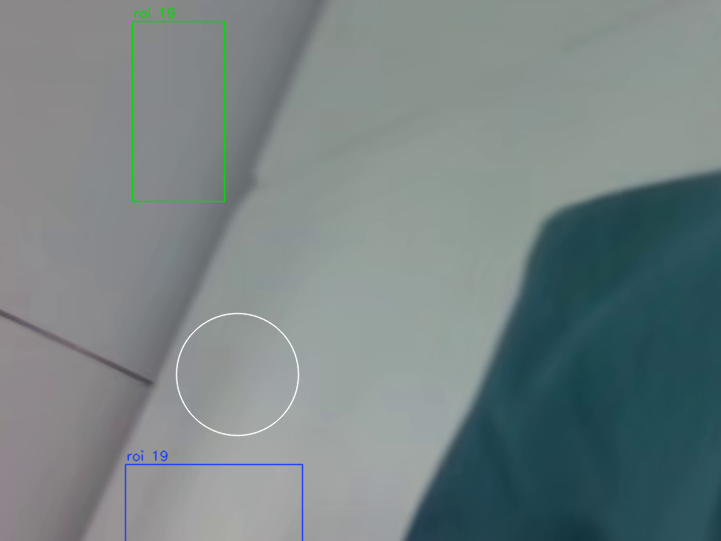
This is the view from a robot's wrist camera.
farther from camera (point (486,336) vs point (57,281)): point (57,281)
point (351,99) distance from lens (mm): 816
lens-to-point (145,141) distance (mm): 956
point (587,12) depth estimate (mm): 566
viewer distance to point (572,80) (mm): 547
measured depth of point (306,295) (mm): 716
